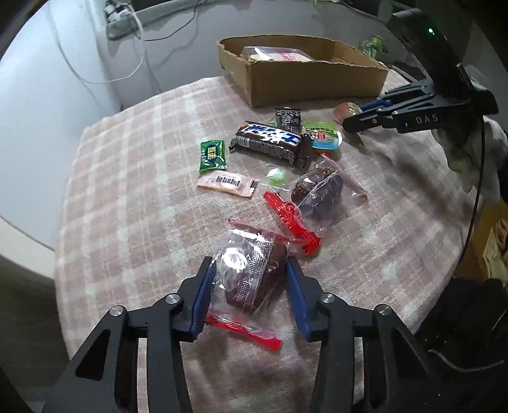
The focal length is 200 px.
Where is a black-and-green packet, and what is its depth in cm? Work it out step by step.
Pixel: (212, 149)
Edges: (200, 156), (224, 154)
Size in pixels = √((224 - 200)² + (156 - 154)²) = 24 px
Actual size ≈ 2.3 cm
Depth = focal length · actual size / size in pixels = 200 · 2.3 / 24 = 19.2 cm
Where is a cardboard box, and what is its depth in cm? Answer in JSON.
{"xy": [350, 73], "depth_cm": 19.5}
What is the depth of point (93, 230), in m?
0.149
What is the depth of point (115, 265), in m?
0.133
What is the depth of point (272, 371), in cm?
9.6
